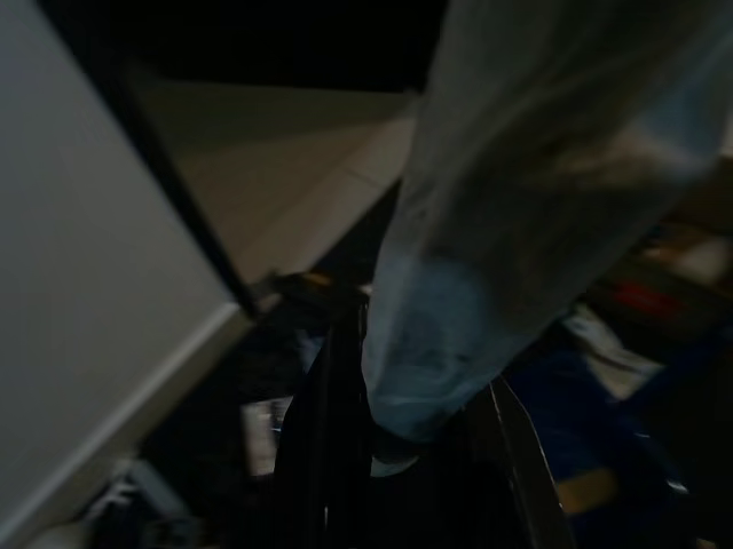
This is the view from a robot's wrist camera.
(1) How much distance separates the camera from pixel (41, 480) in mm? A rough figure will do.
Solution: 600 millimeters
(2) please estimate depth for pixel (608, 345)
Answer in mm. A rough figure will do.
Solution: 668 millimeters
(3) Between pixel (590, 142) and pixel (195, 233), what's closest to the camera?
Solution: Pixel (590, 142)
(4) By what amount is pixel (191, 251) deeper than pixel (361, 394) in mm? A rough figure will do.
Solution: 546 millimeters
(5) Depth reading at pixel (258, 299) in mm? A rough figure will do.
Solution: 780 millimeters
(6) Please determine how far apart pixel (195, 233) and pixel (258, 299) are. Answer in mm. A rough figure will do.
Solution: 208 millimeters
